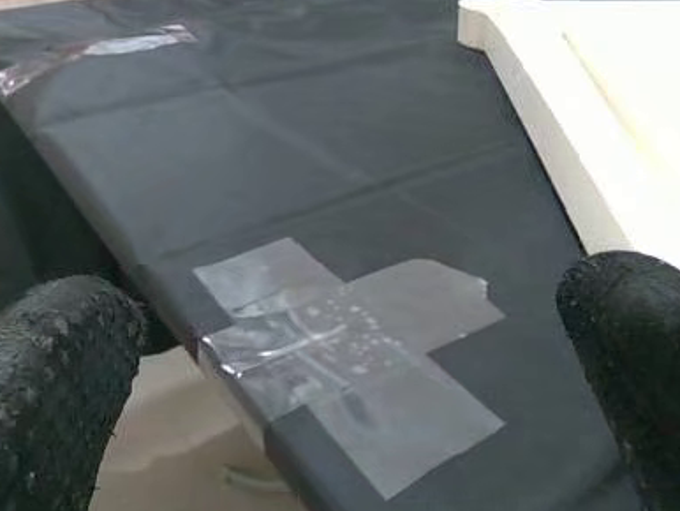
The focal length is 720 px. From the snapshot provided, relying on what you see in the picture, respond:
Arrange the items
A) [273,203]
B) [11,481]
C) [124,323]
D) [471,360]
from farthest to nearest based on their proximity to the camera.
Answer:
[273,203]
[471,360]
[124,323]
[11,481]

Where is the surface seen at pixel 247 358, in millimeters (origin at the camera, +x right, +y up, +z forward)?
(-38, -42, 291)

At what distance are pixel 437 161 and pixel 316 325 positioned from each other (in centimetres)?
17.0

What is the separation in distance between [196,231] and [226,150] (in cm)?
9.2

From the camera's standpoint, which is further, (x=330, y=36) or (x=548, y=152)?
(x=330, y=36)

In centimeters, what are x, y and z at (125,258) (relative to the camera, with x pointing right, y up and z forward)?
(-11.0, -0.2, 36.3)

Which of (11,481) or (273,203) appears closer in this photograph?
(11,481)

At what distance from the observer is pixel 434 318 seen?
312 mm

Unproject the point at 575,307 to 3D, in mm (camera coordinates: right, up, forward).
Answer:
(33, -7, 102)

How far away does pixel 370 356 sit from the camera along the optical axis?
0.29m

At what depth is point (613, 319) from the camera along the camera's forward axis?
92 mm

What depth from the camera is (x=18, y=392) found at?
2.71 inches

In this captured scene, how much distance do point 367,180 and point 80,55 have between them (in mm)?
316

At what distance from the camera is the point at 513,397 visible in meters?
0.27

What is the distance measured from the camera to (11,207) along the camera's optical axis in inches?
32.71

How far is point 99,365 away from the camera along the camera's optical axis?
0.09 m

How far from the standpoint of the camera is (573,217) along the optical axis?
37.8 cm

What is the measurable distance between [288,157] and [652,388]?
370 millimetres

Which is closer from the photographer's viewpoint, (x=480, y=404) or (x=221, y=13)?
(x=480, y=404)

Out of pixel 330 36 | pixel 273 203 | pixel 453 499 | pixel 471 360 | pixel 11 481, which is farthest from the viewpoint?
pixel 330 36

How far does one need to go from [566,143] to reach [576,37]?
0.563 feet

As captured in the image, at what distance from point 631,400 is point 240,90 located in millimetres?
476

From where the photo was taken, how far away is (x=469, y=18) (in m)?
0.60
